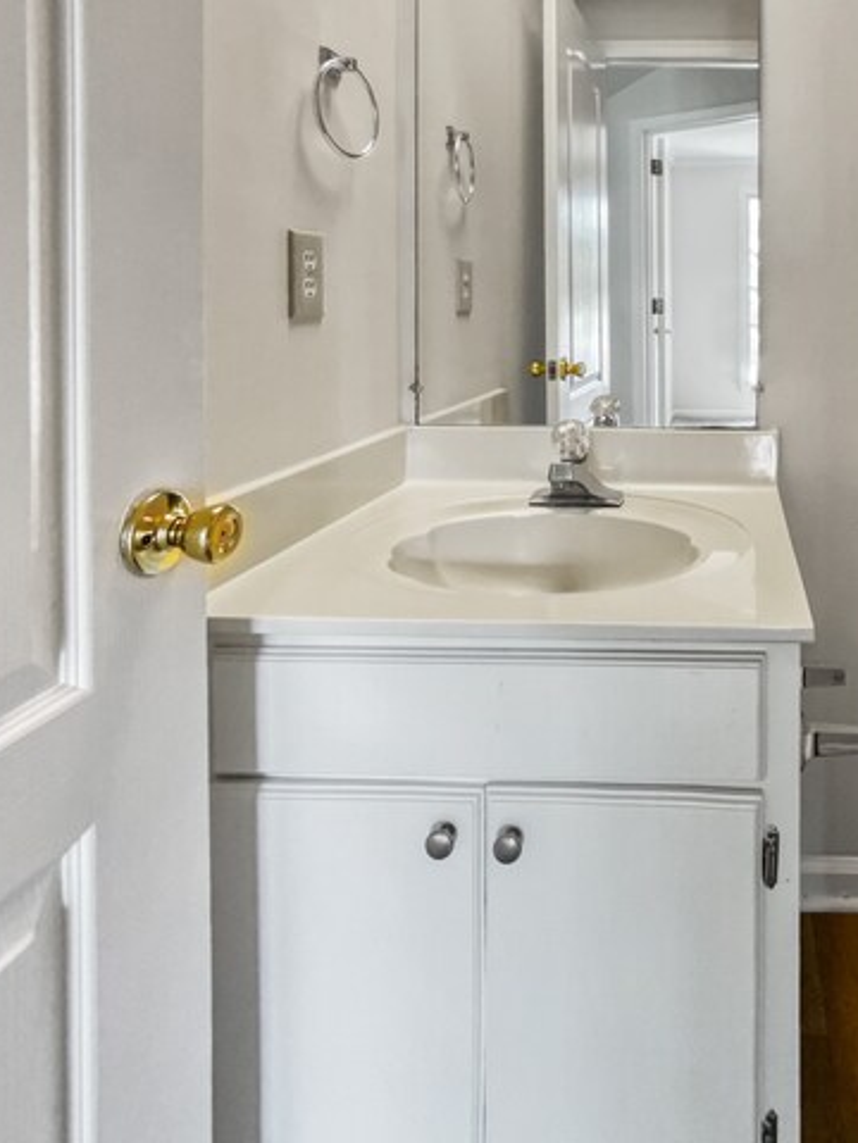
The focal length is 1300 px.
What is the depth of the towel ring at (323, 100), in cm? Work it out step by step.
Edge pixels: (347, 55), (347, 159)
Actual size ~ 13.4 cm
Size in the image = 159 - 55 = 104 px
Depth = focal length * actual size / size in the image = 1300 * 13.4 / 104 = 167.5 cm
